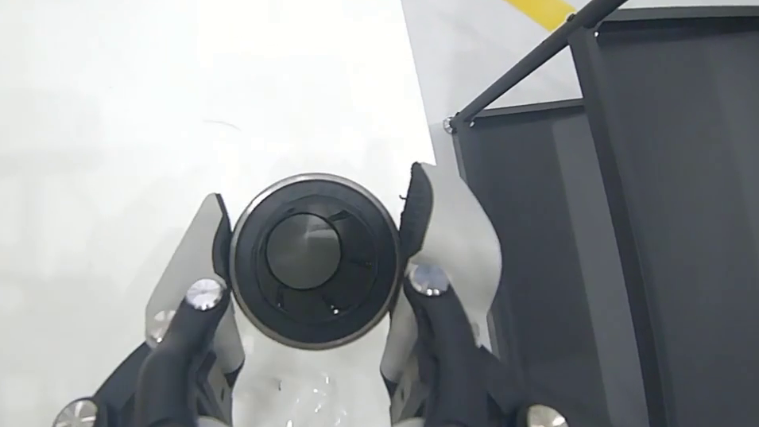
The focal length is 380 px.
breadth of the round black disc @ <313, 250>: 4.4 cm
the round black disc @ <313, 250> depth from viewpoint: 10.3 cm
